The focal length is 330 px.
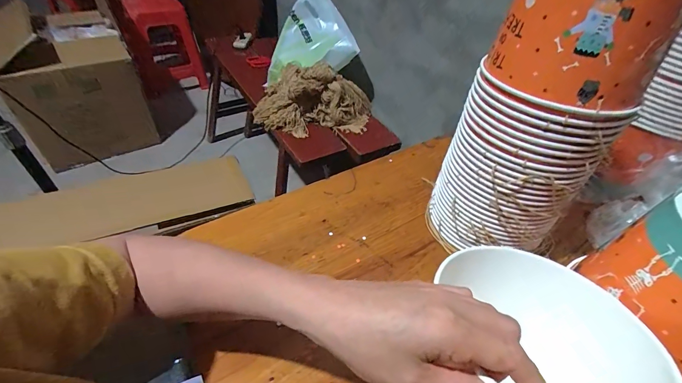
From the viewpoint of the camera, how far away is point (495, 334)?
0.19 meters

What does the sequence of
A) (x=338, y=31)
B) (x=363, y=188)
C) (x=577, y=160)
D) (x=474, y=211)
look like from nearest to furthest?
(x=577, y=160), (x=474, y=211), (x=363, y=188), (x=338, y=31)

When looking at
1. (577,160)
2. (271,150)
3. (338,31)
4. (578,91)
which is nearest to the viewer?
(578,91)

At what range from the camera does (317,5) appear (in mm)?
1154

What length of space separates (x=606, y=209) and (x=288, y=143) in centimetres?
80.2

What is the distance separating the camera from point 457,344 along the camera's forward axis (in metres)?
0.18

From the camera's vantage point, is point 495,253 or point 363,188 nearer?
point 495,253

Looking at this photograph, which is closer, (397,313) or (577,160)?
(397,313)

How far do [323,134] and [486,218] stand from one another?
71.1 cm

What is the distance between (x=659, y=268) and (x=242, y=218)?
0.47 meters

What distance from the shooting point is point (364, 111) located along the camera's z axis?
1.08 meters

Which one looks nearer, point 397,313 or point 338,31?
point 397,313

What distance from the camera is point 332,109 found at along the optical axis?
1.01 meters

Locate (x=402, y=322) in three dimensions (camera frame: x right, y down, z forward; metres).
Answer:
(0.036, 0.076, 0.189)

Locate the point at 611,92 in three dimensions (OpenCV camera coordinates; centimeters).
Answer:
(23.7, -8.7, 28.6)

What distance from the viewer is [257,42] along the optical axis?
58.45 inches

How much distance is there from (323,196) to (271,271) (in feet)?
0.95

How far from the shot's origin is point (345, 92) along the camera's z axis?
995 mm

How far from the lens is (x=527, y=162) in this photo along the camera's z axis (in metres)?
0.35

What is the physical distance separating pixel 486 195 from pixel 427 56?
77.1 centimetres

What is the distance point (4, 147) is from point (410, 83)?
4.084 ft

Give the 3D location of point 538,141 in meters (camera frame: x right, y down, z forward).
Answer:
(0.201, -0.051, 0.333)

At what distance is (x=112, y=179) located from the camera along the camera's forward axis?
1.51 metres
